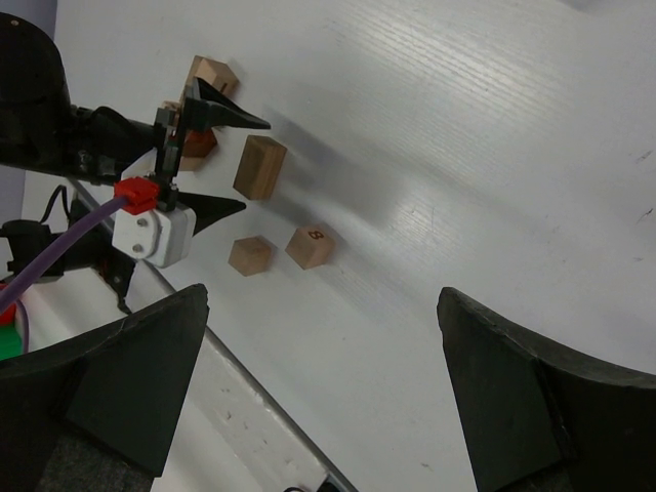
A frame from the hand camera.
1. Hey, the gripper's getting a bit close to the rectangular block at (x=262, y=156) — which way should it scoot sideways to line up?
Left
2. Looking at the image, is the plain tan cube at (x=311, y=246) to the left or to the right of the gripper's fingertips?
Left
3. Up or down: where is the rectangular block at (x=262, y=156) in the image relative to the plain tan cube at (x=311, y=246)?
Up
